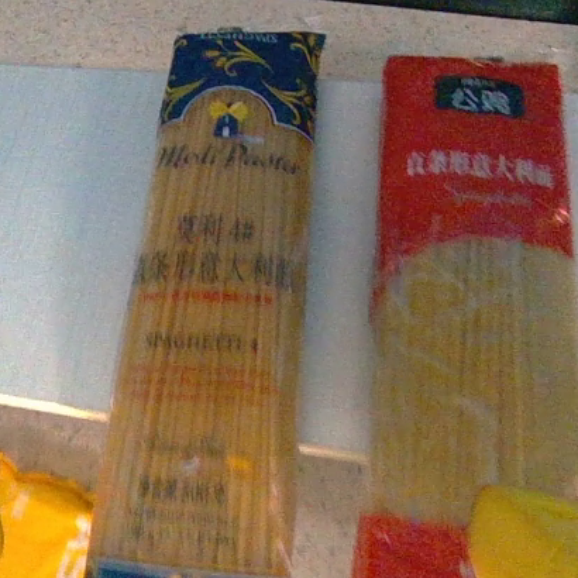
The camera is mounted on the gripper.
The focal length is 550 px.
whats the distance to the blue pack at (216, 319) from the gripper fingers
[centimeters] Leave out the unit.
13.4
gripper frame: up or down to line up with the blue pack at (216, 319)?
down
